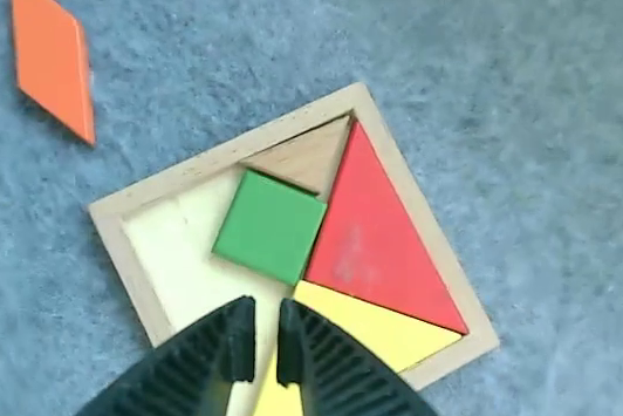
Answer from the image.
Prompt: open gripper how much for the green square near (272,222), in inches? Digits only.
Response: 1.3

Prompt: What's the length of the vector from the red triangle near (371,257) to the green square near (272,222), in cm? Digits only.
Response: 4.1

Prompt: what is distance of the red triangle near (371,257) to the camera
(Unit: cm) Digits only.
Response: 20.5

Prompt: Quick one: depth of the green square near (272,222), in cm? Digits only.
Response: 20.3

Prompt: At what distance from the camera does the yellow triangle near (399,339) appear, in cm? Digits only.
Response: 20.3

